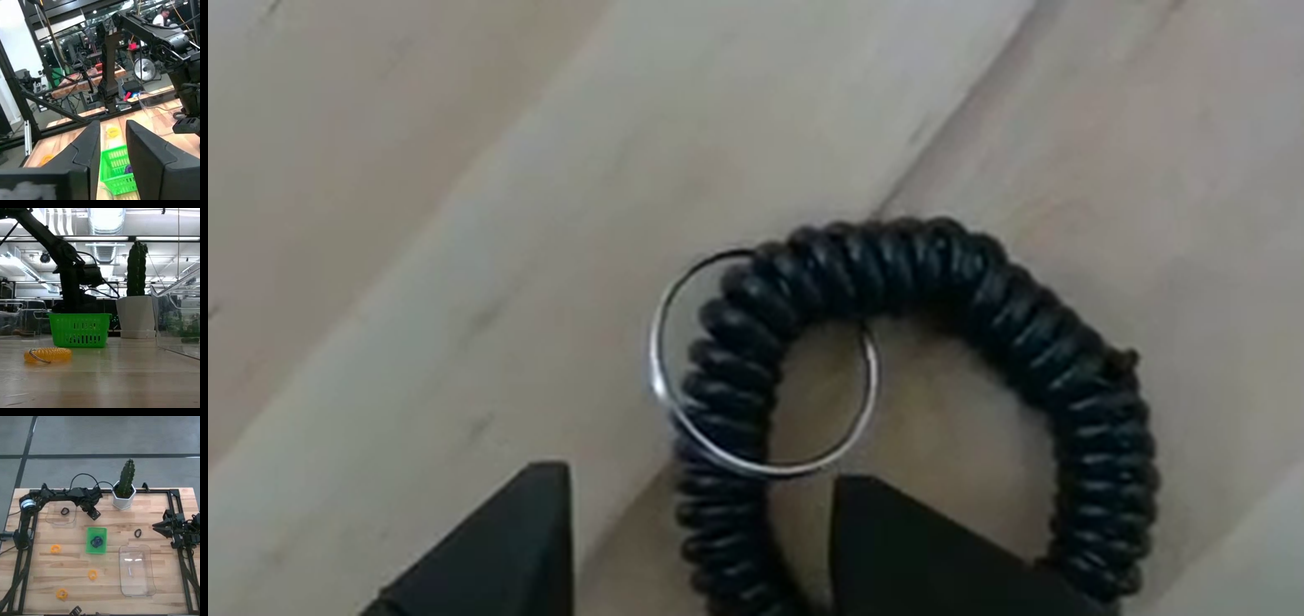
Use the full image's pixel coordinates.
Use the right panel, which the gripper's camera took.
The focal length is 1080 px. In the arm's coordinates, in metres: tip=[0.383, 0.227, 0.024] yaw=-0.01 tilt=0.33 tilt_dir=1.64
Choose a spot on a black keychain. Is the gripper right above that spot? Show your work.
Black keychain: pixel (913, 441)
Spot straight below the gripper: (708, 491)
Error right in the image ≈ 0.024 m
Error up in the image ≈ 0.005 m
Image right, in the arm's axes = (cos(yaw), sin(yaw)) = (cos(-0.01), sin(-0.01)) = (1.000, -0.010)
Image up, in the arm's axes = (-sin(yaw), cos(yaw)) = (0.010, 1.000)
Move = error right * image right + error up * image up = 0.024 * (1.000, -0.010) + 0.005 * (0.010, 1.000) = (0.024, 0.005) m
Goal = tip + move = (0.383, 0.227) + (0.024, 0.005) = (0.407, 0.232) m
Length of the move = sqrt(0.024^2 + 0.005^2) = 0.025 m
Lined up (within 0.02 m)? 0.025 >= 0.02, so no
